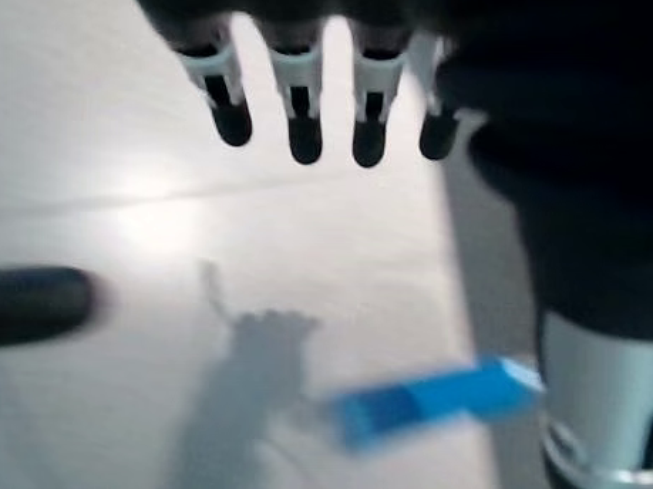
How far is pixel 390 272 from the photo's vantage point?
1.780ft

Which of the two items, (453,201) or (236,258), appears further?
(453,201)

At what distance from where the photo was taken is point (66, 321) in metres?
0.413

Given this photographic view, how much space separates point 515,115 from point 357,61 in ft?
0.219

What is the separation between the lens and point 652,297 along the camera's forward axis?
3.80 inches

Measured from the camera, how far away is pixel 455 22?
8.4 cm

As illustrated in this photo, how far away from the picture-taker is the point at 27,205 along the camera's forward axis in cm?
45.8

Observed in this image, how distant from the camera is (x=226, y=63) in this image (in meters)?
0.135

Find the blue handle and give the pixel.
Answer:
(431, 397)

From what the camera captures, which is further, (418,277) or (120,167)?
(418,277)

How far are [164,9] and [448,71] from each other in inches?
2.21

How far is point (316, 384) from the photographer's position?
487 millimetres

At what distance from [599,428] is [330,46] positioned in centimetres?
55.0

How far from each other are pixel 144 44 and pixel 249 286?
0.280 metres

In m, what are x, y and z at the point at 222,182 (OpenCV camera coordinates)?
(-0.113, -0.066, 0.515)

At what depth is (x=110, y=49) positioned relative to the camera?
1.692 feet

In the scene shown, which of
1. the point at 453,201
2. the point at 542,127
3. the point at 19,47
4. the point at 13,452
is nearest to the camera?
the point at 542,127

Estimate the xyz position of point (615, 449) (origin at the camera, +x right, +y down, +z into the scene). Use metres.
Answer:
(0.093, 0.066, 0.132)
